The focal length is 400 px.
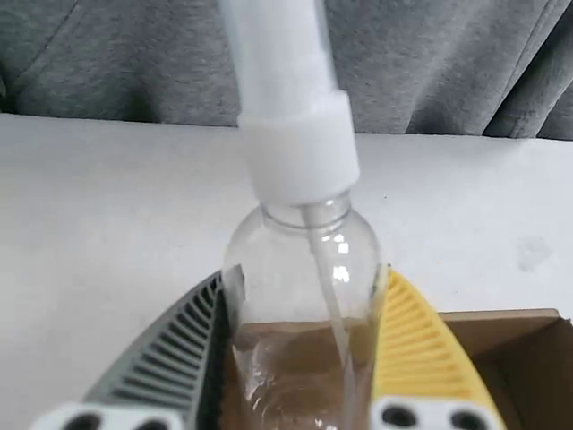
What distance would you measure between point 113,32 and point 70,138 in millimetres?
71

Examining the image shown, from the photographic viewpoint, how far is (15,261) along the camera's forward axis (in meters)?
0.199

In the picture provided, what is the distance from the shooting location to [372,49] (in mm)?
256

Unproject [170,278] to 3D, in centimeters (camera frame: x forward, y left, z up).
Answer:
(20.7, 6.0, -3.2)

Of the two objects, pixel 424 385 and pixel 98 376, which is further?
pixel 98 376

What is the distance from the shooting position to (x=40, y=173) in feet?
0.770

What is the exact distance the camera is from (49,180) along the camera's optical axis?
0.232m

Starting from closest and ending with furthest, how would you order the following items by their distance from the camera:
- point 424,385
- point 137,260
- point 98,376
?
1. point 424,385
2. point 98,376
3. point 137,260

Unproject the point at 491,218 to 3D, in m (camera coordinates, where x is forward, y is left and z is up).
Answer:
(0.276, -0.139, -0.002)

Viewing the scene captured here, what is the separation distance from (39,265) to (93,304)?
35 mm

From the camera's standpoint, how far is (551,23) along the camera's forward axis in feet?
0.892

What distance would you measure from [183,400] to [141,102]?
23.8 centimetres

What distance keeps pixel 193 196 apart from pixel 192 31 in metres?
0.094

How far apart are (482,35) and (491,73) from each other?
3.6cm

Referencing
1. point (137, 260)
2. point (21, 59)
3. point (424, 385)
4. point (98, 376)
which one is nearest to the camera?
point (424, 385)

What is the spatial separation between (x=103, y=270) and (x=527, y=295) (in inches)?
9.37

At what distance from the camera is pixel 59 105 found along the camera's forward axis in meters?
0.271

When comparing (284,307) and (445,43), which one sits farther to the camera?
(445,43)

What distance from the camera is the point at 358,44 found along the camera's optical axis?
25.4 centimetres

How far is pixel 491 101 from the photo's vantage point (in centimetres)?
31.7

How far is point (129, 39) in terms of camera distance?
0.781ft

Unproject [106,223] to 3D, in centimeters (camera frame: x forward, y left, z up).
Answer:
(22.1, 9.9, -0.5)

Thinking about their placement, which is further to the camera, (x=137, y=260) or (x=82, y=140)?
(x=82, y=140)
